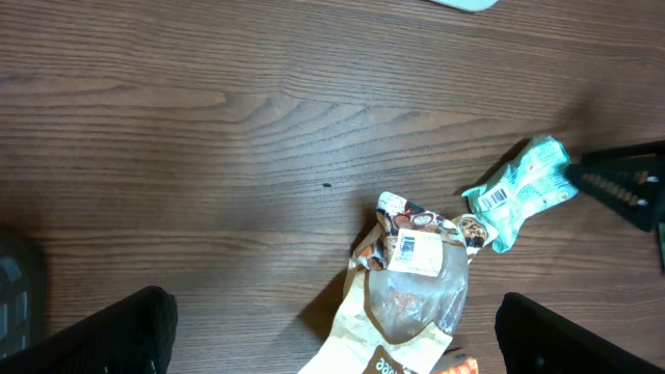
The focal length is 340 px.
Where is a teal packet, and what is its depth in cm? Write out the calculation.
Pixel: (527, 187)
Edges: (503, 165), (539, 211)
Size in pixels = sqrt((539 - 503)**2 + (211 - 165)**2) = 58 px
Real size ~ 6.0 cm
Distance = focal length * real size / size in pixels = 340 * 6.0 / 58 = 35.2 cm
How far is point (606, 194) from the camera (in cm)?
31.1
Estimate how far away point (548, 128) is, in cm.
37.6
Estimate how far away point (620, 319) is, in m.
0.414
